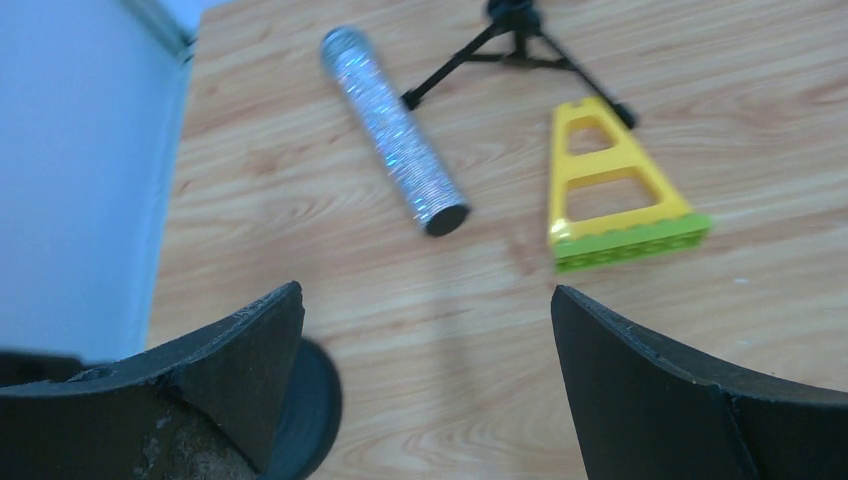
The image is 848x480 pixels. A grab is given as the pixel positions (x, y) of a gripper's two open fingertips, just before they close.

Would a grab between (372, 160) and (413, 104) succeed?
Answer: Yes

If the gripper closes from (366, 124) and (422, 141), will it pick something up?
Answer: No

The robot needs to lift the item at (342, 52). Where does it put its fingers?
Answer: [[364, 149], [422, 115]]

